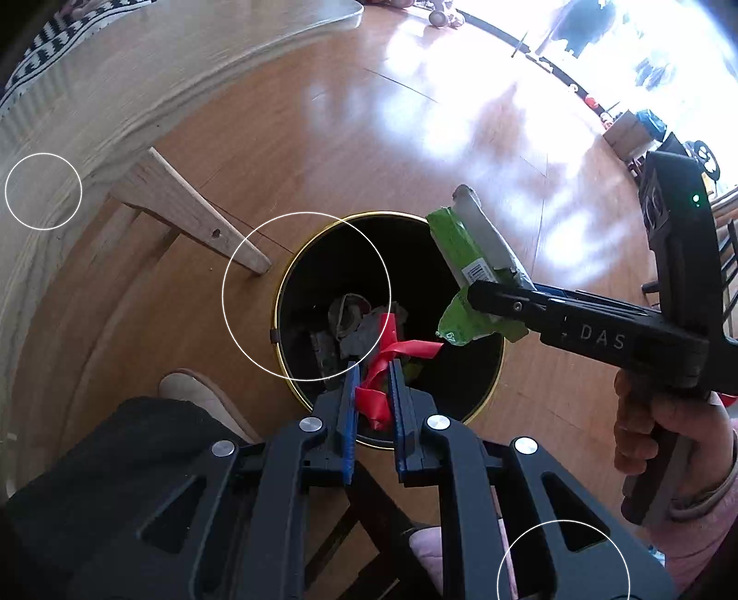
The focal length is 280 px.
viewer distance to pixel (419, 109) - 80.3 centimeters
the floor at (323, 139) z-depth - 65.7 centimeters
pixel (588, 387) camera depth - 61.1 centimeters
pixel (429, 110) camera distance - 81.6 centimeters
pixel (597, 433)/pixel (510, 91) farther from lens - pixel (510, 91)
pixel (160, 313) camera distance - 43.0 centimeters
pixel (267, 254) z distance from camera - 52.3 centimeters
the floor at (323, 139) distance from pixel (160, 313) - 57.2 centimeters
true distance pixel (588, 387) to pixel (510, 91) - 151.1 centimeters
